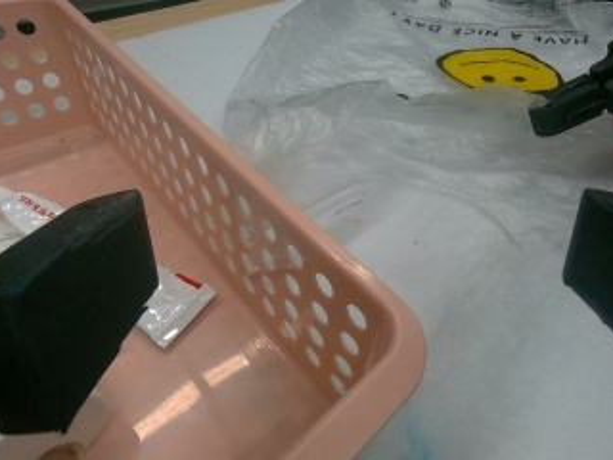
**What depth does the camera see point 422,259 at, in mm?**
about 229 millimeters

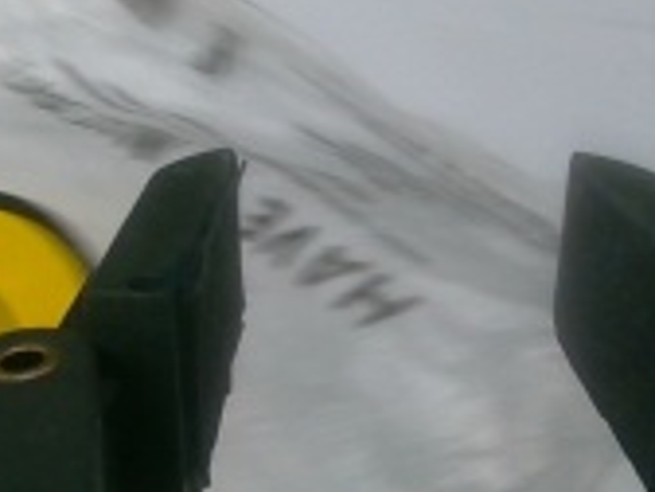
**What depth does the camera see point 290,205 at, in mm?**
about 262 millimeters

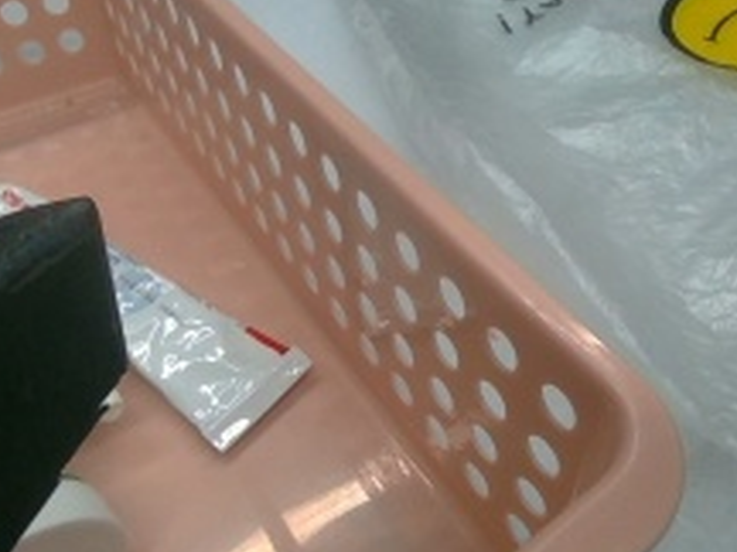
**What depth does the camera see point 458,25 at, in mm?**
about 335 millimeters

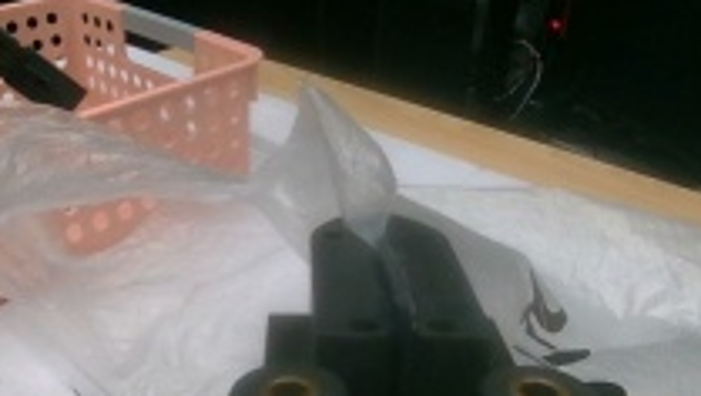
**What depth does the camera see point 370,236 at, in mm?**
about 114 millimeters

